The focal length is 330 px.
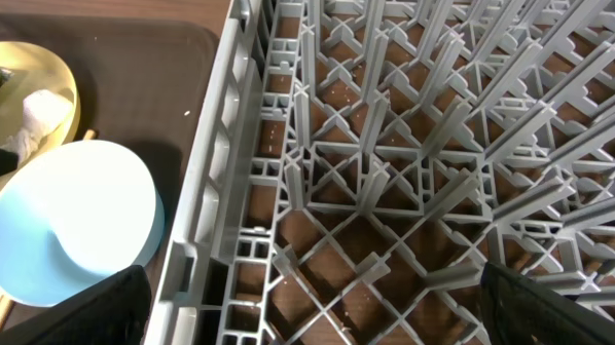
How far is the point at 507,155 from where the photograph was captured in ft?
0.871

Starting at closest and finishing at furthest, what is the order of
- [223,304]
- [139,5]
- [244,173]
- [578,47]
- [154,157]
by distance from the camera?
1. [223,304]
2. [244,173]
3. [154,157]
4. [578,47]
5. [139,5]

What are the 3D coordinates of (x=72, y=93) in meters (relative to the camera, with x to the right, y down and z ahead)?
(-0.221, -0.074, 0.311)

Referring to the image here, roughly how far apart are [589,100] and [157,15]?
0.442 metres

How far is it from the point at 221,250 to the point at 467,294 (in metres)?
0.184

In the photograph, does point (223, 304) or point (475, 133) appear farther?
point (475, 133)

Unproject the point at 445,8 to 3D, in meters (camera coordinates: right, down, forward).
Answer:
(0.112, -0.133, 0.268)

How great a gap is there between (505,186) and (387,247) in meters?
0.115

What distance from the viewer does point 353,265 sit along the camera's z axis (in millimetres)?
251

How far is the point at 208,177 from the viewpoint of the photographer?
200 mm

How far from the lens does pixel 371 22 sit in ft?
0.998

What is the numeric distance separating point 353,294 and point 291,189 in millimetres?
95

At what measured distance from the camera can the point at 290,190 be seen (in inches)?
9.08

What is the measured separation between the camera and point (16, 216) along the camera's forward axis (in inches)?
9.60

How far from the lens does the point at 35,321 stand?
0.208 ft

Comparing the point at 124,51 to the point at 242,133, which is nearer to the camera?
the point at 242,133

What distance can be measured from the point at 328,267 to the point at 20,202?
0.236 meters

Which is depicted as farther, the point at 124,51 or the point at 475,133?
the point at 124,51

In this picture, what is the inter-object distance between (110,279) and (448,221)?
24.9 cm

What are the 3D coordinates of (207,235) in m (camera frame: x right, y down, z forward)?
(-0.063, 0.040, 0.210)

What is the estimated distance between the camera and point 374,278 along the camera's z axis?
0.203m

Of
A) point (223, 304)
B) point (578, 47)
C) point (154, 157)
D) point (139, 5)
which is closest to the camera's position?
point (223, 304)

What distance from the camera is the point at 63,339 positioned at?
0.064 meters
